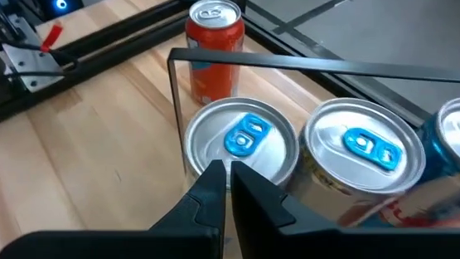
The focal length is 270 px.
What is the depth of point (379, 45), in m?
1.693
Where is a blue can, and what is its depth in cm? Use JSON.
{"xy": [433, 202], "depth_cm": 14.0}
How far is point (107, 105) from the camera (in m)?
0.373
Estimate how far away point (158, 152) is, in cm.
32.8
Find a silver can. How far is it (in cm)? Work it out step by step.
Position in the image: (239, 130)
Edge pixels: (185, 137), (297, 144)
Size in the image = √((297 - 185)² + (144 - 137)²) = 112 px
True size ≈ 5.3 cm
Distance from the camera = focal length · true size / size in the image = 270 · 5.3 / 112 = 12.8 cm
